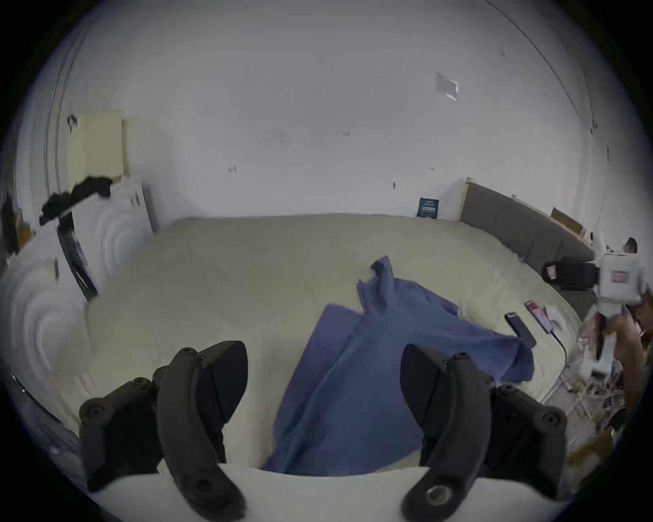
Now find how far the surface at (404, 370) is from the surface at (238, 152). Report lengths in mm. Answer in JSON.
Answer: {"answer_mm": 1160}
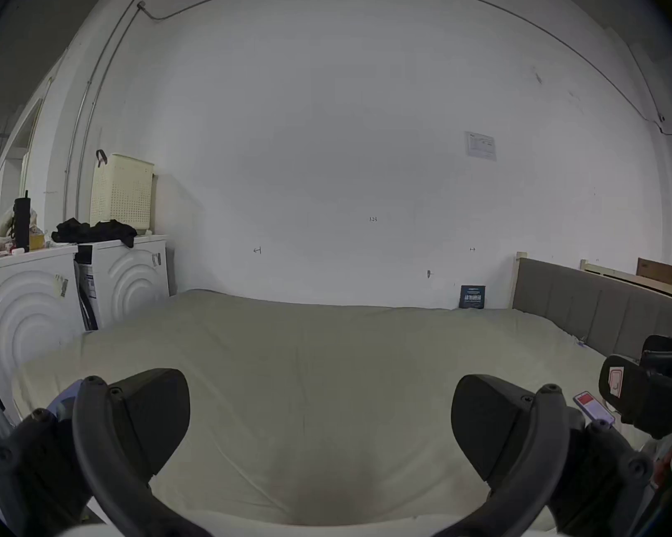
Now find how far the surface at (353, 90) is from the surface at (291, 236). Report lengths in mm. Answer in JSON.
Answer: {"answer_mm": 946}
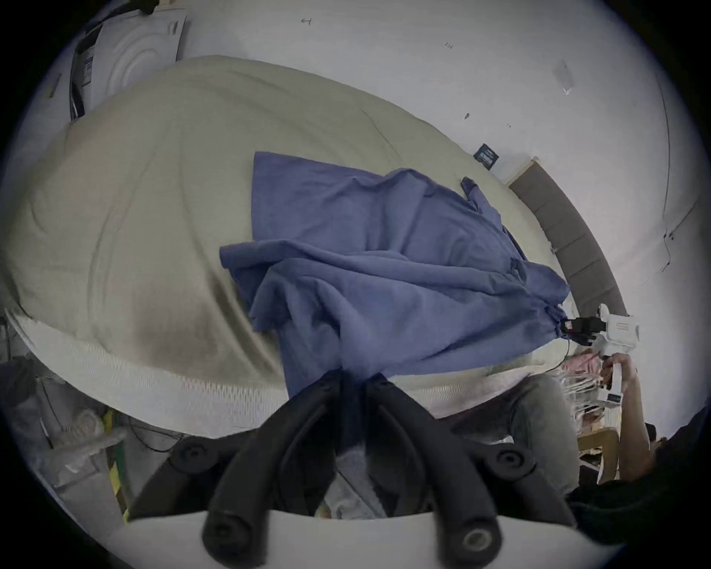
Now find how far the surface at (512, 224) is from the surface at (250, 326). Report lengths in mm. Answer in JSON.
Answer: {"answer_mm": 825}
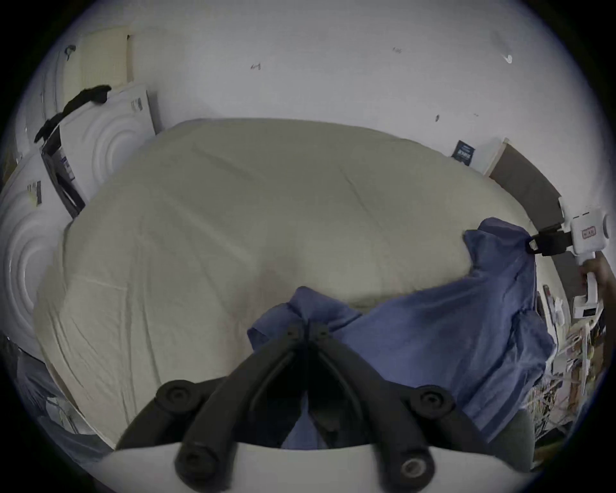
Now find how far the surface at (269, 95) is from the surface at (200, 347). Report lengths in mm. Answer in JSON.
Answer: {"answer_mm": 993}
